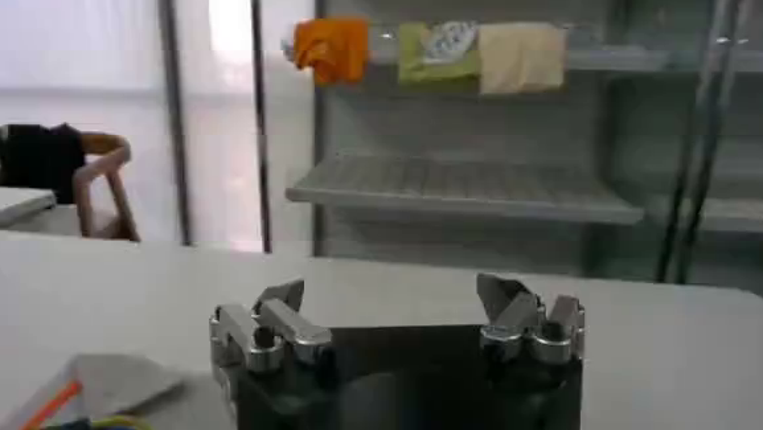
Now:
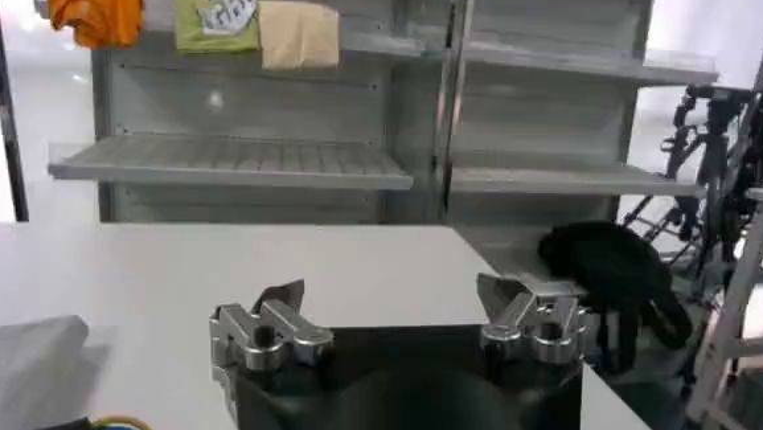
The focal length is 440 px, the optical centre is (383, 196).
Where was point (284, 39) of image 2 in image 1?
[505, 62]
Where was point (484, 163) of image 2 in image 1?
[732, 193]
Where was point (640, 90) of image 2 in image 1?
out of view
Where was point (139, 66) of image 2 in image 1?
[353, 96]
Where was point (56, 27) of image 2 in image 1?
[300, 67]
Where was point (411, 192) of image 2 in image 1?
[638, 227]
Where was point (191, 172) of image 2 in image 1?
[404, 199]
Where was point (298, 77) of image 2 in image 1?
[502, 99]
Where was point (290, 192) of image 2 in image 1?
[488, 217]
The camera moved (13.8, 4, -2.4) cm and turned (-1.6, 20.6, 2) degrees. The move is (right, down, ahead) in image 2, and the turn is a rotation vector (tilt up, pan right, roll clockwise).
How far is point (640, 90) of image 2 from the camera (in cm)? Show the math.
In image 1: out of view, so can't triangulate
Depth ~ 174.9 cm
